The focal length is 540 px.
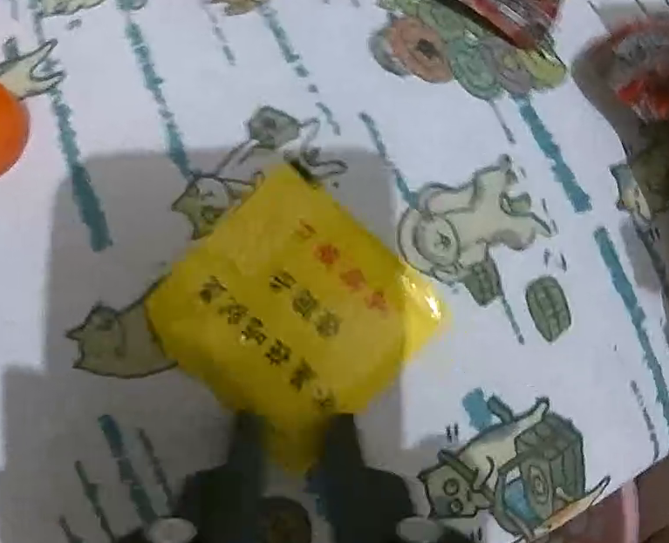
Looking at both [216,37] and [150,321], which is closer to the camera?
[150,321]

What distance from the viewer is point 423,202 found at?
0.144 m

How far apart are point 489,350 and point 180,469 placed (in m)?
0.085

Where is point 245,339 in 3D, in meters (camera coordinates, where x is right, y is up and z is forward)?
(-0.021, -0.016, 0.124)

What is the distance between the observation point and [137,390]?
12.6 centimetres

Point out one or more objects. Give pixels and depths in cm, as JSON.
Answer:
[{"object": "flat yellow plastic sachet", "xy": [298, 297], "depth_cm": 12.7}]

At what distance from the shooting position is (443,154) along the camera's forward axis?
0.148m

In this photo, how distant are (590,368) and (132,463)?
0.418 feet

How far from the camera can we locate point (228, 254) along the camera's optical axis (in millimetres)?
128

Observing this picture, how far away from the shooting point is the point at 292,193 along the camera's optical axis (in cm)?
13.3

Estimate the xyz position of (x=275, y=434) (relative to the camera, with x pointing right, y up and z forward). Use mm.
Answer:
(-14, -39, 123)

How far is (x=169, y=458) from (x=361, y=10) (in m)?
0.144

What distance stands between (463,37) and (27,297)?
154 millimetres

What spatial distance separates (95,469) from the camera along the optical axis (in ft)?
0.395

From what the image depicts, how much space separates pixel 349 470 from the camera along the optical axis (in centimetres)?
9.9

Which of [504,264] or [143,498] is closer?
[143,498]

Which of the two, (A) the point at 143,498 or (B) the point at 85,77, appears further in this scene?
(B) the point at 85,77

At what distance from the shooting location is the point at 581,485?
0.433 feet
